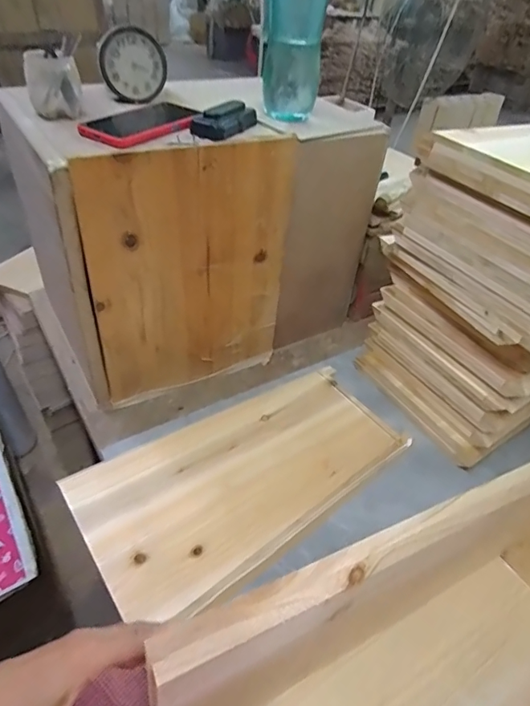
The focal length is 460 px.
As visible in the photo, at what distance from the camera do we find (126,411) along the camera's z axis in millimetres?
708

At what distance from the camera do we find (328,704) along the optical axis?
0.429 metres

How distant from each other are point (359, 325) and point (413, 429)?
0.906 feet

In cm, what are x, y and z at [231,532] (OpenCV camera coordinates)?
(-3.9, 21.3, 54.5)

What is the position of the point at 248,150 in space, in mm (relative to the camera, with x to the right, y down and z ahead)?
(-20, -248, 564)

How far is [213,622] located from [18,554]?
2.174 feet

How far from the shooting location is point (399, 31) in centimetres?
165.1

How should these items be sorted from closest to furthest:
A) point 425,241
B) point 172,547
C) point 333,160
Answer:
point 172,547 → point 425,241 → point 333,160

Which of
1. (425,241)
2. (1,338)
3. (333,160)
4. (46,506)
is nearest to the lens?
(425,241)

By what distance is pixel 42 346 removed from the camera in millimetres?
1042

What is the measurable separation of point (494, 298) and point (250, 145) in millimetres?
342

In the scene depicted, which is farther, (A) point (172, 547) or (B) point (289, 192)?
(B) point (289, 192)

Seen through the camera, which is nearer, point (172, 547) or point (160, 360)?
point (172, 547)

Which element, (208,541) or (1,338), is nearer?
(208,541)

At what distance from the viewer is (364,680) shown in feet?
1.463

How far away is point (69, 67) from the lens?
22.61 inches

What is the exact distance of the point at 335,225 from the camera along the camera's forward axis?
0.721m

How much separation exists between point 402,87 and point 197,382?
1.608 metres

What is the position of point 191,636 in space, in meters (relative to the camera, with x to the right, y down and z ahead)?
(-0.042, 0.162, 0.262)

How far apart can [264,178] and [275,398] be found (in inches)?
12.81

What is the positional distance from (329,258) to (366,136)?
0.190 meters

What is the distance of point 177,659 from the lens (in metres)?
0.255

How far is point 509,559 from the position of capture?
0.545m
